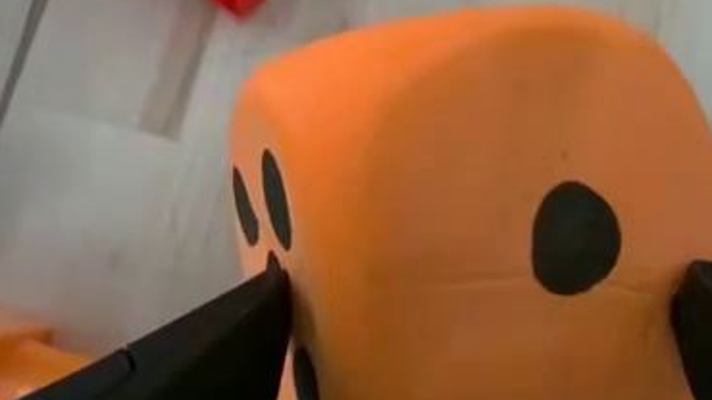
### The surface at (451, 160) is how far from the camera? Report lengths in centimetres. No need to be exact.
Close to 9 centimetres.

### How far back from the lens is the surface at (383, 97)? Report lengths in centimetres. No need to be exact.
Maybe 9 centimetres.

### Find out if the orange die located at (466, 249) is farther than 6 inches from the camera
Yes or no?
no

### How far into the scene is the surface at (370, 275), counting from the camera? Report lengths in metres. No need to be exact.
Its depth is about 0.09 metres.

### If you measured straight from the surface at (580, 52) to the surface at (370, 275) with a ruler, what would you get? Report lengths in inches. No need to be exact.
I'd say 2 inches.

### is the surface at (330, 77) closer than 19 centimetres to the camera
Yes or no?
yes

